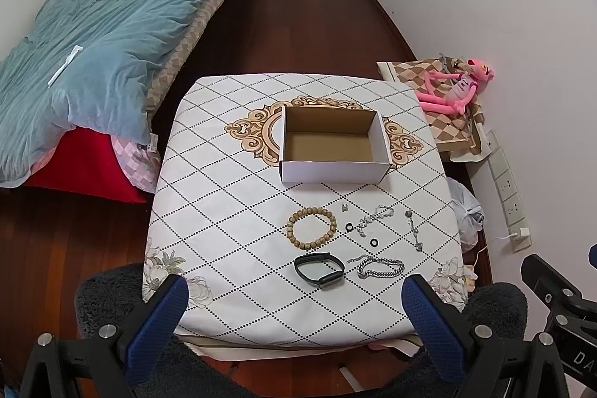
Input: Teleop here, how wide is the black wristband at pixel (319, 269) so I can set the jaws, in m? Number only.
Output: 0.069
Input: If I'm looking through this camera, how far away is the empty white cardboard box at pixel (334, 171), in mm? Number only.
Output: 413
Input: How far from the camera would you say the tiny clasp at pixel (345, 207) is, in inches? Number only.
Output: 17.0
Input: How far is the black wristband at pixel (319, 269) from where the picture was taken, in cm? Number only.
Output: 39.0
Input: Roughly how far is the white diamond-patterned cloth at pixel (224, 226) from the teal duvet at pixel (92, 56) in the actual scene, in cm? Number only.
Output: 51.1
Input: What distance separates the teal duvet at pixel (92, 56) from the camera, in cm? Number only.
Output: 39.5
